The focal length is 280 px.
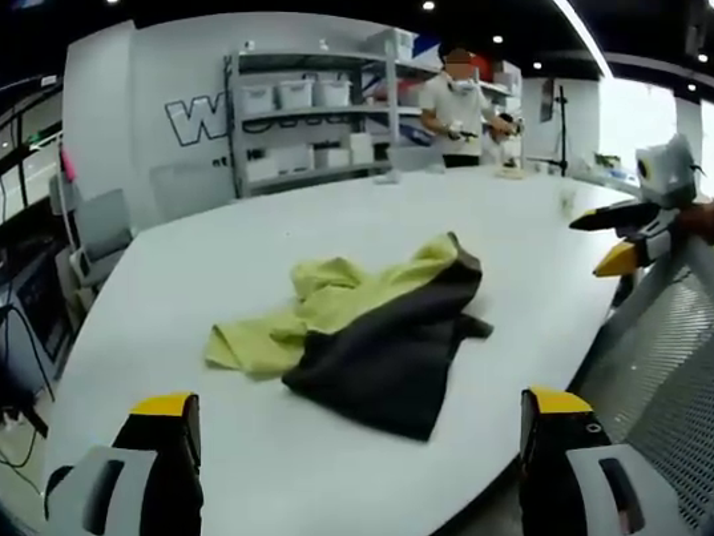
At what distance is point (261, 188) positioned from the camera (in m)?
2.448

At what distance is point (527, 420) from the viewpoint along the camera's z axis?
0.080 metres

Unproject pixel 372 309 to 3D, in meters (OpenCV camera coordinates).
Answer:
(0.016, 0.043, 0.290)

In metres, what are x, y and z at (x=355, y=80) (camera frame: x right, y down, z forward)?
(-0.034, -2.185, 2.778)

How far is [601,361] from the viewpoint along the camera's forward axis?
0.688ft

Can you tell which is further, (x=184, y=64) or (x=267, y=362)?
(x=184, y=64)

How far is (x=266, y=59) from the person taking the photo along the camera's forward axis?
1.829 meters

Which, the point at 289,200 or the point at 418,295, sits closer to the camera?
the point at 418,295

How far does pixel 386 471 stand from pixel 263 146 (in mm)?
2888

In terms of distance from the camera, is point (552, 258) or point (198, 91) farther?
point (198, 91)

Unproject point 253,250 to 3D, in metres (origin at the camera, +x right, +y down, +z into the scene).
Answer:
(-0.215, -0.036, 0.558)

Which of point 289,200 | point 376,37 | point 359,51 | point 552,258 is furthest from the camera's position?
point 359,51

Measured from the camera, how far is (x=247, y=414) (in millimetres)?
211

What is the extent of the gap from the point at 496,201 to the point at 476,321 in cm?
67.6

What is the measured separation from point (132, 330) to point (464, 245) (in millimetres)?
594

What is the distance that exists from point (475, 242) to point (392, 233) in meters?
0.173

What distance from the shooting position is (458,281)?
0.318 m

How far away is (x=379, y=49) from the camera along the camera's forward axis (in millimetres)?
2421

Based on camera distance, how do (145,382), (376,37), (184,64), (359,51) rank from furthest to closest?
(359,51), (376,37), (184,64), (145,382)

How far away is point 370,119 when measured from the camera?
3014 mm

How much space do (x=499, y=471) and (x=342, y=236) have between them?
0.518m

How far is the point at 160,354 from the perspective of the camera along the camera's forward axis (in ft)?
0.906

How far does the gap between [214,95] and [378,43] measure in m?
1.833
